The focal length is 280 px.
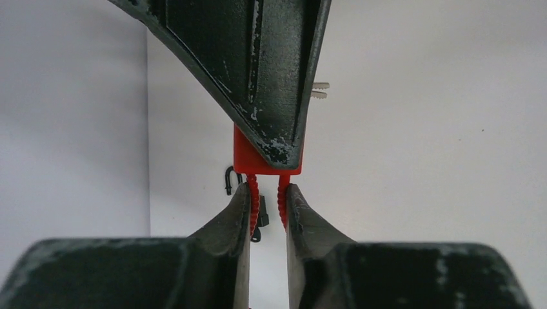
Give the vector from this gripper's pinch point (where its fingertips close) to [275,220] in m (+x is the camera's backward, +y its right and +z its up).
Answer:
(-0.306, 0.003, -0.090)

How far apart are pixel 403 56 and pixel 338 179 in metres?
0.173

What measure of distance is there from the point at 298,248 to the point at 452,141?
0.310m

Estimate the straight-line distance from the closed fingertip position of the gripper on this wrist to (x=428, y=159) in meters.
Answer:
0.253

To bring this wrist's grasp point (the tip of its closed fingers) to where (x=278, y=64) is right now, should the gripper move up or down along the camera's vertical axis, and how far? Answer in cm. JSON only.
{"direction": "up", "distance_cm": 5.3}

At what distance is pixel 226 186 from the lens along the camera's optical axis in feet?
1.628

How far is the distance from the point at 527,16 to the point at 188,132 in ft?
1.633

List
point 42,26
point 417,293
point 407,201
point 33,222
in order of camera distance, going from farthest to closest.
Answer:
point 33,222 > point 42,26 > point 407,201 > point 417,293

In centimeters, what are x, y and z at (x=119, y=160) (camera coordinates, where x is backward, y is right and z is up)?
(-57.3, -32.4, -1.1)

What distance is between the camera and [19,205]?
17.53 inches

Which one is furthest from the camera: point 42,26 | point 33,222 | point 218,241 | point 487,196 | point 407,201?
point 33,222

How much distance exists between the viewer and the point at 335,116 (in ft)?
1.233

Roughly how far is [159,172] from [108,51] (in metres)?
0.255

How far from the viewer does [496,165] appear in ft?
0.954

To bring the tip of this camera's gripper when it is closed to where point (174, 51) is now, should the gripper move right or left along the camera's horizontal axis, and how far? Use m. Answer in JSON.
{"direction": "left", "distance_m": 0.034}

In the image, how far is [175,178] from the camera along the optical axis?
1.892 ft

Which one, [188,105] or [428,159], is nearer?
[428,159]

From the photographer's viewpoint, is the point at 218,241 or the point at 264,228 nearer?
the point at 218,241

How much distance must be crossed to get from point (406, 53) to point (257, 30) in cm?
27.9

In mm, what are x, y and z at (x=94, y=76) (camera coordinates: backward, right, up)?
(-502, -331, 145)

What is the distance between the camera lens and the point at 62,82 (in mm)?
463

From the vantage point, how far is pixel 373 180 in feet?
1.188

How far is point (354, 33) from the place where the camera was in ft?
1.136

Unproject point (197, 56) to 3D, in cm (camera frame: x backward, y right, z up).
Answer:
(-10.1, -2.9, 3.6)

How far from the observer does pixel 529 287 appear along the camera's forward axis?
294 mm

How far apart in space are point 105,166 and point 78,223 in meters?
0.118
